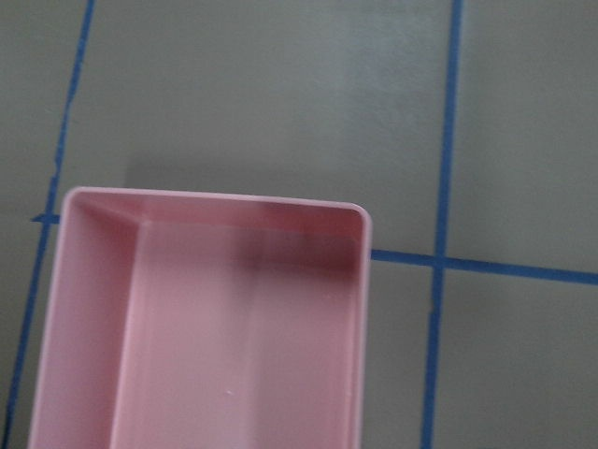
Determine whether the spot at pixel (152,217) is located at a distance greater than 91 centimeters from the camera. True or false?
Answer:
false
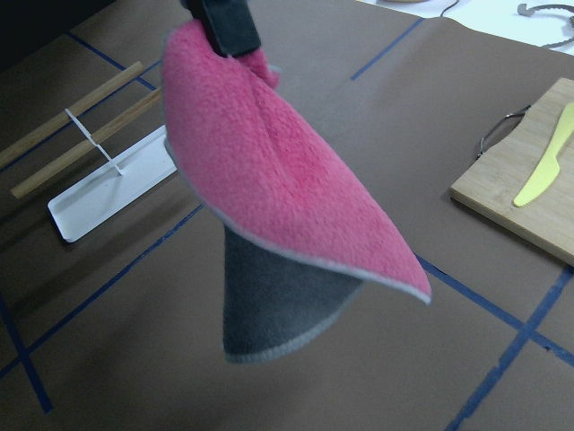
Determine whether the spot at pixel (439,364) is located at a distance greater than 21 centimeters from the camera. True or false?
Answer:
true
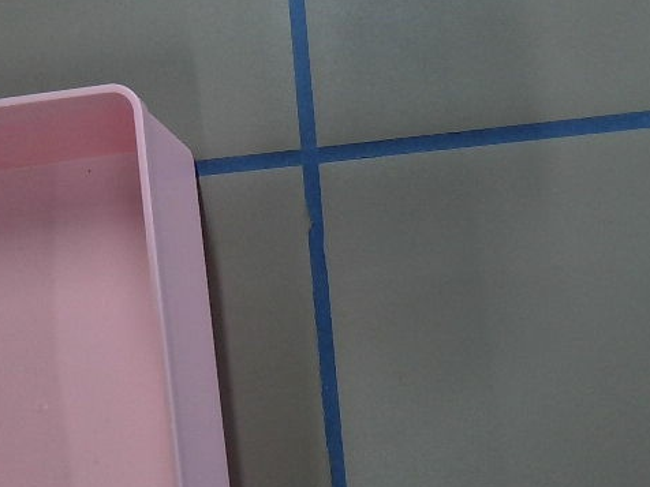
Determine whether the spot at pixel (111,225) is located at a distance greater than 62 centimeters from the camera. True or false?
Answer:
false
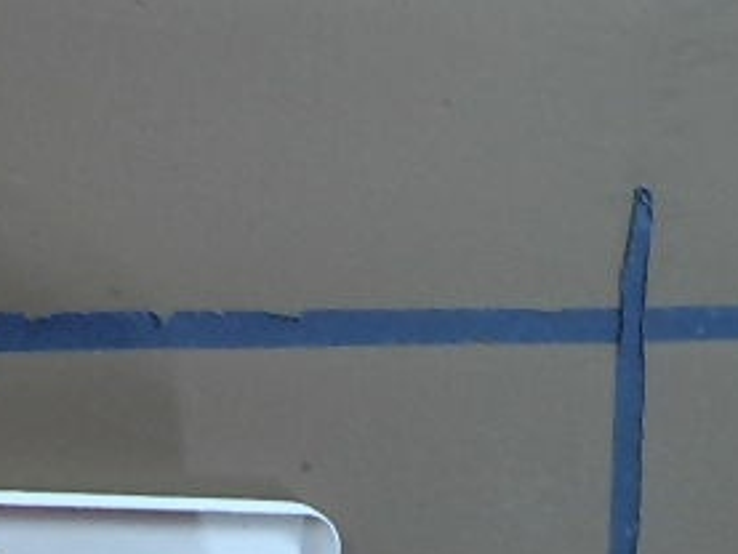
Determine whether the spot at pixel (643,496) is located at a distance greater than 80 centimeters from the camera. True or false?
Answer:
false
